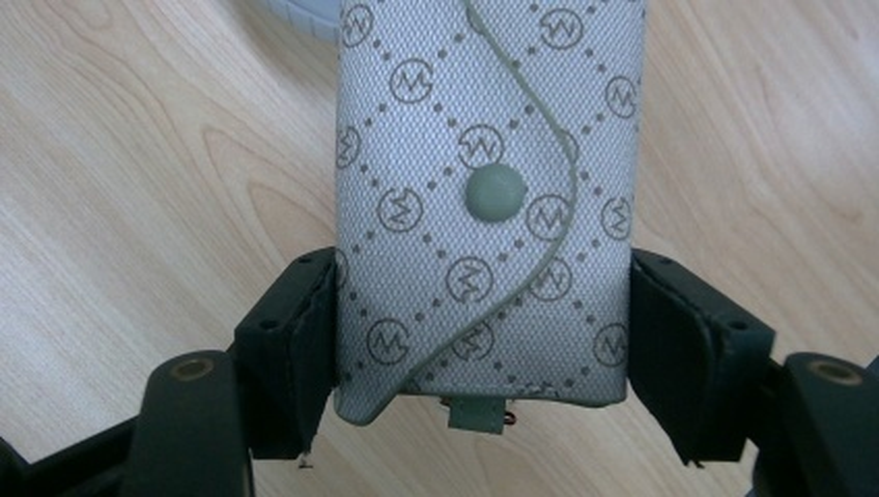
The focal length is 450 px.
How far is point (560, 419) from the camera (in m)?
0.206
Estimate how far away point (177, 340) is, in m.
0.181
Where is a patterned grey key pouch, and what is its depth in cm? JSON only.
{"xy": [490, 85], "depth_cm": 8.0}
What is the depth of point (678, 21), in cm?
21.7
